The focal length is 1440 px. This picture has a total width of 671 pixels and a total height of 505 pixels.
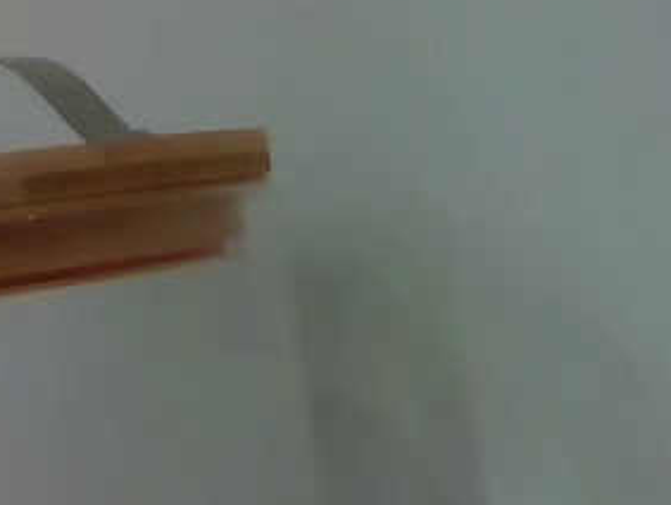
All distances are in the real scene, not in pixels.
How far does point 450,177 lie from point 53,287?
0.492 ft

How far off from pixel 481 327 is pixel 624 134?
0.08 m

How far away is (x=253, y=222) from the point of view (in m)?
0.41

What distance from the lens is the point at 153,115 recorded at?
54.7 cm

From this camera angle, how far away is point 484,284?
0.47 metres

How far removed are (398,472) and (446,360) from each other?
0.159 ft

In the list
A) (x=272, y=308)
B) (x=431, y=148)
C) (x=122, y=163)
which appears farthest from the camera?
(x=431, y=148)

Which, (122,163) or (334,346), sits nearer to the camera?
(122,163)

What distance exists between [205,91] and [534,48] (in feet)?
0.46

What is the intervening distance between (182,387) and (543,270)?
127 millimetres

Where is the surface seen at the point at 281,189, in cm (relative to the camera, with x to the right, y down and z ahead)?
(-1.9, -2.2, 51.3)

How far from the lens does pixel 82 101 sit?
0.41 meters

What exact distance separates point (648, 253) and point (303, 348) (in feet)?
0.47

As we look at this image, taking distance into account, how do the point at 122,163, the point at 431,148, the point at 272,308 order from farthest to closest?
the point at 431,148 → the point at 272,308 → the point at 122,163

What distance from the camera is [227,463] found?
15.60 inches

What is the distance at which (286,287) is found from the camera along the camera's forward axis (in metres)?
0.52

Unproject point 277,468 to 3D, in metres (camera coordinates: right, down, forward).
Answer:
(-0.017, 0.062, 0.411)

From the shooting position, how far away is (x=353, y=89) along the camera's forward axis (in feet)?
1.59

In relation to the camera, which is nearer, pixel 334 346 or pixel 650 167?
pixel 650 167

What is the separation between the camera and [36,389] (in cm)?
37.4

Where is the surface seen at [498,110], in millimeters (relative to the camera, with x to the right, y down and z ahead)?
(51, -44, 451)

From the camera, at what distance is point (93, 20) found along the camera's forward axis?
559 mm

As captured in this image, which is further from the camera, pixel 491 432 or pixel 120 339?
pixel 491 432
